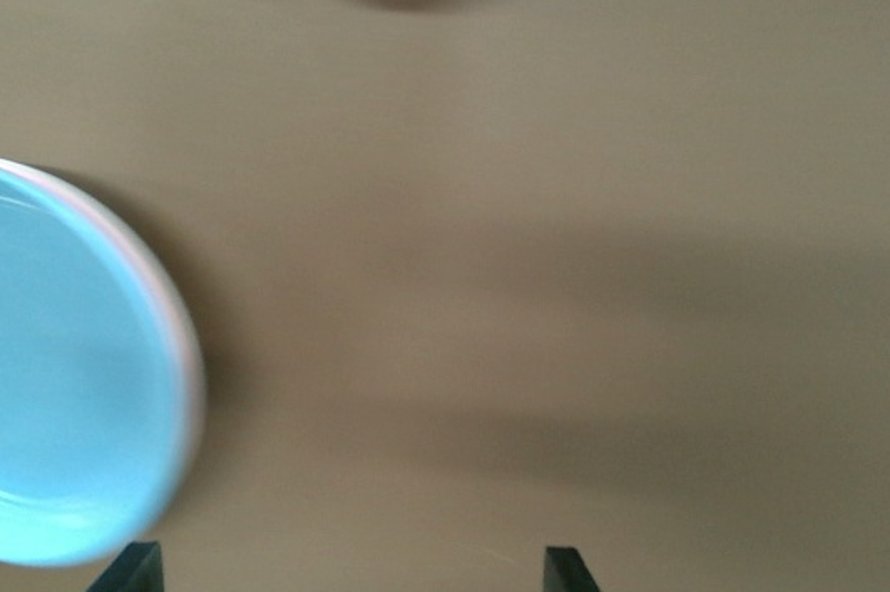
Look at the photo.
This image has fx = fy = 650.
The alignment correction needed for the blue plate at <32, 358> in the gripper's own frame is 165 mm to the left and 28 mm up.
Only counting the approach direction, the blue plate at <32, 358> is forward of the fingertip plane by 149 mm.
